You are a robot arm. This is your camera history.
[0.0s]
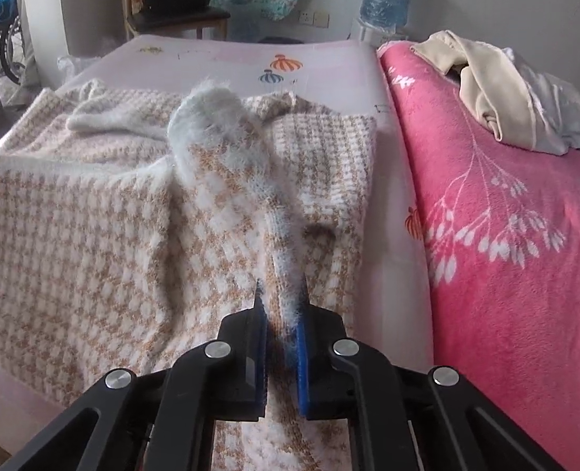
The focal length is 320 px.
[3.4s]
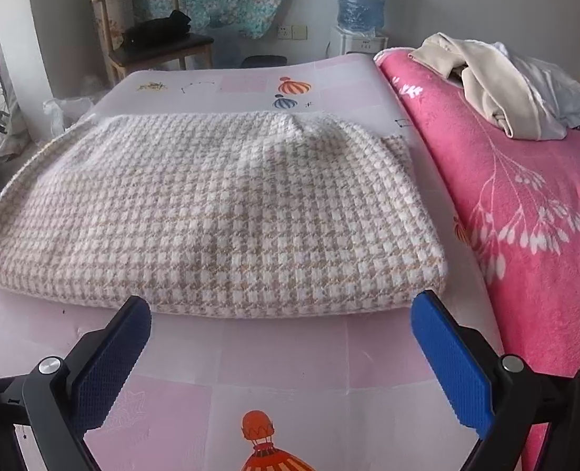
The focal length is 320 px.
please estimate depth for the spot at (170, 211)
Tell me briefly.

Approximately 0.251 m.

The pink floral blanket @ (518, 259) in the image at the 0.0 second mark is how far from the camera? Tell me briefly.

Roughly 0.236 m from the viewpoint.

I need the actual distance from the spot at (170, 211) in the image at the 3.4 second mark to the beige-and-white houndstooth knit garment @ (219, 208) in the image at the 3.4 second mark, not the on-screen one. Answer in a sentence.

The distance is about 0.043 m.

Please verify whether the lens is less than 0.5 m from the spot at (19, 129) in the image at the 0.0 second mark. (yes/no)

yes

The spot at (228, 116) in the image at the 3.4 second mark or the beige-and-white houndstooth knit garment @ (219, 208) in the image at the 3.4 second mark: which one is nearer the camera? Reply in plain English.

Closer: the beige-and-white houndstooth knit garment @ (219, 208) in the image at the 3.4 second mark

